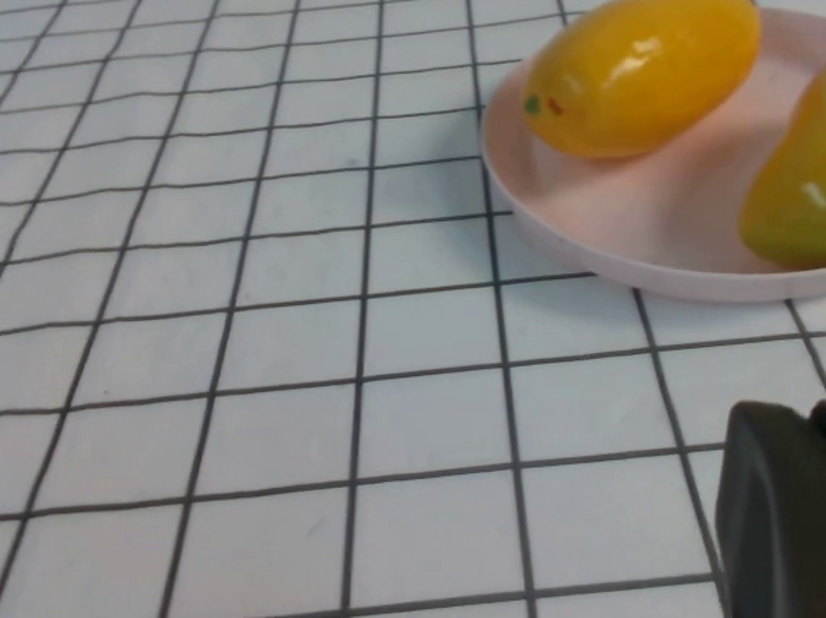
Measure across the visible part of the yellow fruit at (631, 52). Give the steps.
Actual size ≈ 5.5 cm
Endpoints: (601, 6), (683, 129)
Size in pixels = √((683 - 601)² + (129 - 6)²) = 148 px
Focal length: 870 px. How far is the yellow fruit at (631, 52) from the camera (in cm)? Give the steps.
Distance = focal length · actual size / size in pixels = 870 · 5.5 / 148 = 32.3 cm
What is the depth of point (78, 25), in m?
0.519
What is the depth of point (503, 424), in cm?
26.9
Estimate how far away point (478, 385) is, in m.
0.281
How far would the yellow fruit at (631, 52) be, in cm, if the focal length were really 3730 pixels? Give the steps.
Distance = focal length · actual size / size in pixels = 3730 · 5.5 / 148 = 138.6 cm
